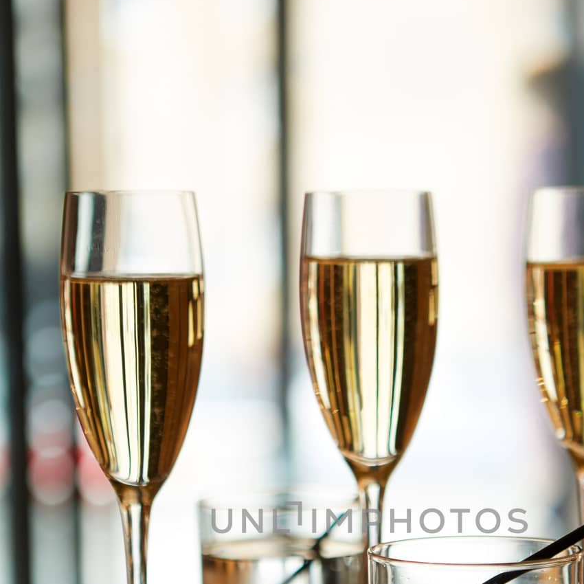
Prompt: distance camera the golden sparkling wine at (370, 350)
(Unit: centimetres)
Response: 80.9 cm

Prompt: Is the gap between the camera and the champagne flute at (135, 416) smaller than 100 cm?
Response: Yes

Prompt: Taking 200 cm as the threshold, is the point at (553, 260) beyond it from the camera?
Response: No

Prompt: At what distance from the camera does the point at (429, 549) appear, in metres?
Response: 0.743 m

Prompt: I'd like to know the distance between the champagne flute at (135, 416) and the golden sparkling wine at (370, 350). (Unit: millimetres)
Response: 104 mm

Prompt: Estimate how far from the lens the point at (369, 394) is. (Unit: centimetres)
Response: 81.2 cm

